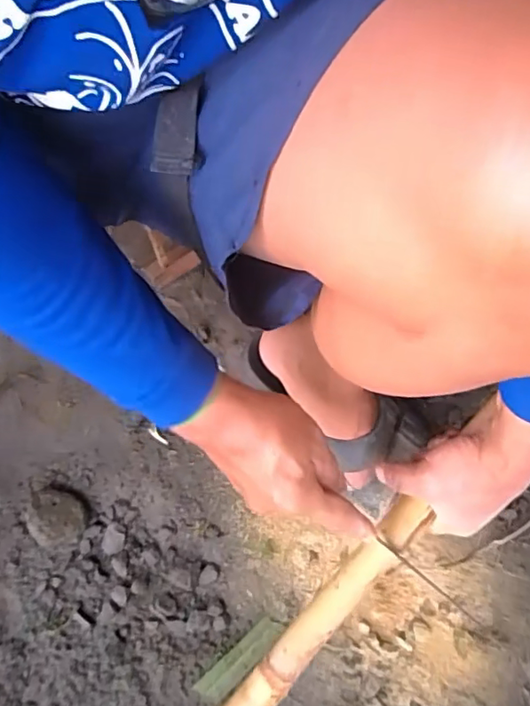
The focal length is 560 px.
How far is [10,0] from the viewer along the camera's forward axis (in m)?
0.201

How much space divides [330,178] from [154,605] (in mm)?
514

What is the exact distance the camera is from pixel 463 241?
0.166 meters

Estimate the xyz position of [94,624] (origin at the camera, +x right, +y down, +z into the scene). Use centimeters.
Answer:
(-17.2, 27.3, 58.7)

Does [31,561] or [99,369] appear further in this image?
[31,561]

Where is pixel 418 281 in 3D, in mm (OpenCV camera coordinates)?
(55, -26, 197)

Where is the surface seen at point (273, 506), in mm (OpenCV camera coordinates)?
(7, 107, 403)

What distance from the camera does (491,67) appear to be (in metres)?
0.152

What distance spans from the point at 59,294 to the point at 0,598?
427 mm

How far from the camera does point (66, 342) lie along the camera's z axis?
13.07 inches

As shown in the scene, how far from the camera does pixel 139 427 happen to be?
64.3 centimetres

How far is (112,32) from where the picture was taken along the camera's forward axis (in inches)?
8.94

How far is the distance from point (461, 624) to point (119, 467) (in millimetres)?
392

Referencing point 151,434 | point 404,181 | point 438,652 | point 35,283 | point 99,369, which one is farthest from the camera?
point 151,434

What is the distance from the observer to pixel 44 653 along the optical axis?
1.889ft

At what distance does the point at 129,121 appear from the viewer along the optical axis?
33.9 centimetres

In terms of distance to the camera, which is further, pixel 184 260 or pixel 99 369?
pixel 184 260

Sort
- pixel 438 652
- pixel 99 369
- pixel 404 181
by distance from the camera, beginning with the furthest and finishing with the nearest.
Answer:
1. pixel 438 652
2. pixel 99 369
3. pixel 404 181

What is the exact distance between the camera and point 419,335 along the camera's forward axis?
22.1 cm

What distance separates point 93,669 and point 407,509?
1.156 ft

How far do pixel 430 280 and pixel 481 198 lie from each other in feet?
0.133

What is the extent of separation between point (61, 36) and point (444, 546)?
1.865 feet

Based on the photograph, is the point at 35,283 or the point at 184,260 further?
the point at 184,260
